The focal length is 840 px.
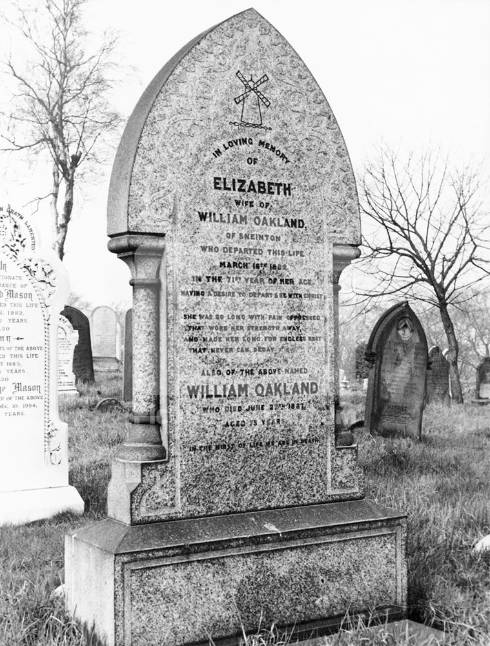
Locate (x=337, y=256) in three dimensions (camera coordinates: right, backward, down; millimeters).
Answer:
(519, -4676, -369)

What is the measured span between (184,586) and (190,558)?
13cm

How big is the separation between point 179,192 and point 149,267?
0.40m

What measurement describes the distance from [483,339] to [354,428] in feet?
136

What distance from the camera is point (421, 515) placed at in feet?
20.1

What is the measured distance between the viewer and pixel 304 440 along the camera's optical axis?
178 inches

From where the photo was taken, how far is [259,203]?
175 inches

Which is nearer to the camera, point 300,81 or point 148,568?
point 148,568

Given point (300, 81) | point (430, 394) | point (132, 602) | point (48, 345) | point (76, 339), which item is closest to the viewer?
point (132, 602)

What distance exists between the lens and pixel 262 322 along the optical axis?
14.5 ft

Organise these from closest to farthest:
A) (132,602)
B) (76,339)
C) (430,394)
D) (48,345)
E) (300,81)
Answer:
(132,602), (300,81), (48,345), (76,339), (430,394)

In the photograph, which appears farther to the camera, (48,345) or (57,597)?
(48,345)

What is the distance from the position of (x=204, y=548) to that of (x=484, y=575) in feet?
6.76

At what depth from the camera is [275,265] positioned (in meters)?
4.48

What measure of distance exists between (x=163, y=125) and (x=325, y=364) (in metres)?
1.54

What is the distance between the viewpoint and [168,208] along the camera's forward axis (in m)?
4.15

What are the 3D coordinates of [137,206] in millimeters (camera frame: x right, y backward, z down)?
(-522, -4078, -567)

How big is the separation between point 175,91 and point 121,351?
23086 mm

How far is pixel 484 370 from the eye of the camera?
21750 mm

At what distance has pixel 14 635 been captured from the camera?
12.9 ft

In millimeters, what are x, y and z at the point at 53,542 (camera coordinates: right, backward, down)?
(-1392, -6105, 1597)

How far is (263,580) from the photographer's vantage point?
418cm
